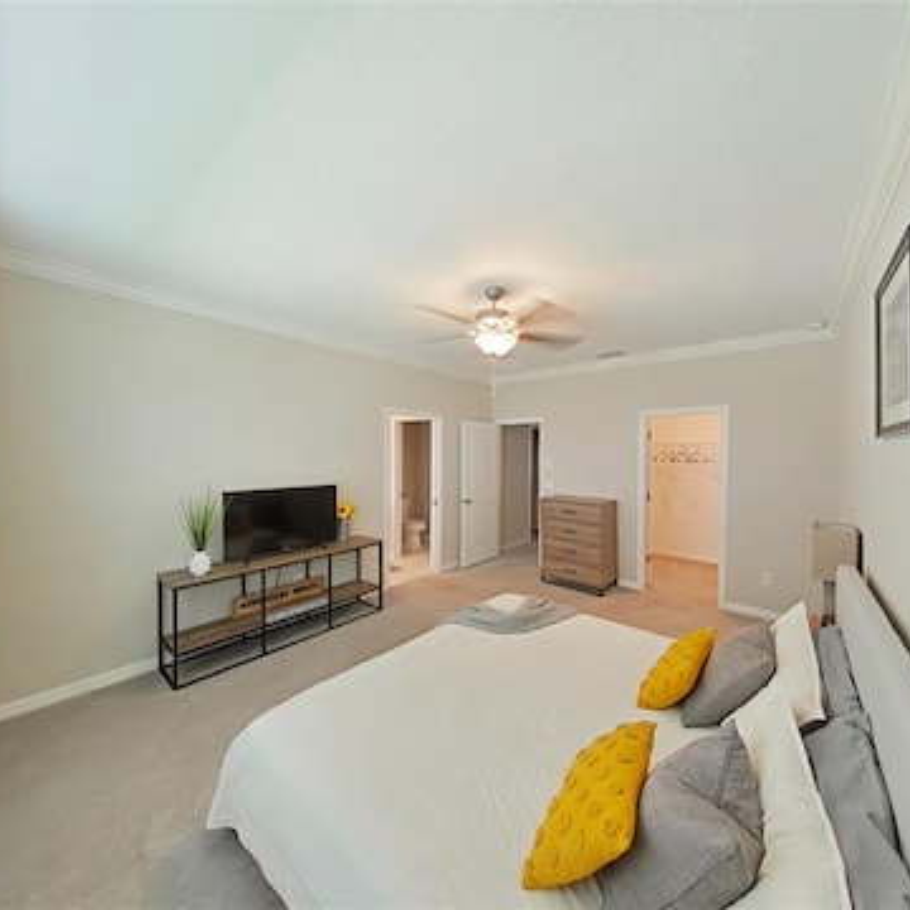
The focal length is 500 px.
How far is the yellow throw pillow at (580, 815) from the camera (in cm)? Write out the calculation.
Opposite edges: (630, 721), (563, 888)
Real size ≈ 41.6 cm
Size in the image = √((630 - 563)² + (888 - 721)²) = 180 px
Depth = focal length · real size / size in the image = 500 · 41.6 / 180 = 115.6 cm
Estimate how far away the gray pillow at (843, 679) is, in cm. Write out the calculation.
Opposite edges: (831, 625), (865, 733)
Real size ≈ 40.1 cm
Size in the image = √((865 - 831)² + (733 - 625)²) = 113 px
Depth = focal length · real size / size in the image = 500 · 40.1 / 113 = 177.4 cm
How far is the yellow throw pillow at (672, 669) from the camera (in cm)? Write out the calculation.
Opposite edges: (713, 628), (645, 710)
Real size ≈ 39.5 cm
Size in the image = √((713 - 645)² + (710 - 628)²) = 107 px
Depth = focal length · real size / size in the image = 500 · 39.5 / 107 = 184.6 cm
